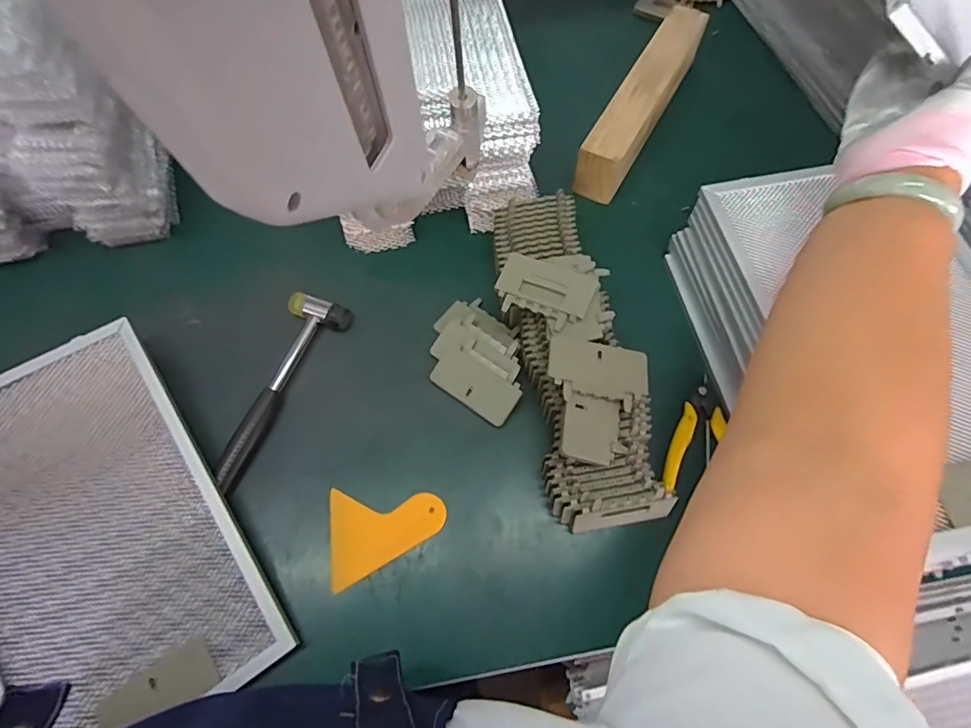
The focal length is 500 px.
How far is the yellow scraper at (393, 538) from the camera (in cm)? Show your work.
Edge pixels: (329, 520), (446, 520)
True size ≈ 10.2 cm
Apparent size = 446 − 329 = 117 px
Distance from the camera = focal length × true size / apparent size = 500 × 10.2 / 117 = 43.6 cm
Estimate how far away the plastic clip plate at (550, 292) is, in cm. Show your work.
Edge pixels: (495, 288), (599, 288)
True size ≈ 9.5 cm
Apparent size = 599 − 495 = 104 px
Distance from the camera = focal length × true size / apparent size = 500 × 9.5 / 104 = 45.7 cm
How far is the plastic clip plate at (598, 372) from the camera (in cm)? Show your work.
Edge pixels: (548, 360), (647, 379)
True size ≈ 8.6 cm
Apparent size = √((647 − 548)² + (379 − 360)²) = 101 px
Distance from the camera = focal length × true size / apparent size = 500 × 8.6 / 101 = 42.6 cm
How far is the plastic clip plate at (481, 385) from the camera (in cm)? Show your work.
Edge pixels: (440, 358), (513, 410)
True size ≈ 8.6 cm
Apparent size = √((513 − 440)² + (410 − 358)²) = 90 px
Distance from the camera = focal length × true size / apparent size = 500 × 8.6 / 90 = 47.8 cm
